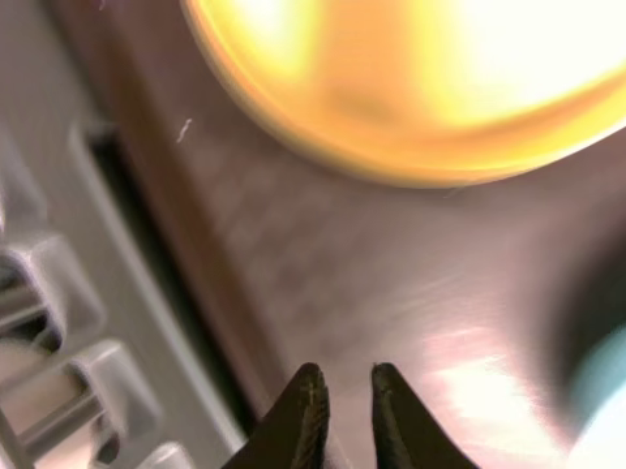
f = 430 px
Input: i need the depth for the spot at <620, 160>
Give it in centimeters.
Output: Along the camera's viewing axis, the spot at <620, 160> is 13.3 centimeters out.
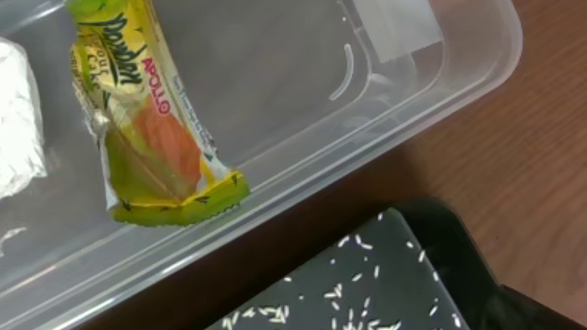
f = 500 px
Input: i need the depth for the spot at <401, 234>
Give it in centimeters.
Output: Along the camera's viewing axis, the spot at <401, 234> is 28.5 centimeters out.
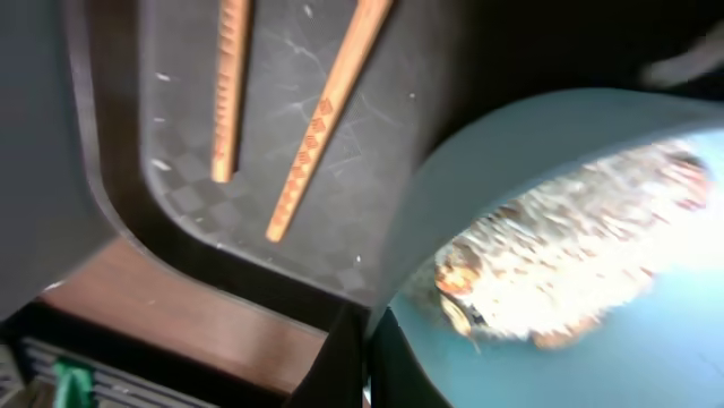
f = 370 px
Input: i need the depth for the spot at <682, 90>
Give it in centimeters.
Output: Along the camera's viewing axis, the spot at <682, 90> is 10.1 centimeters out.
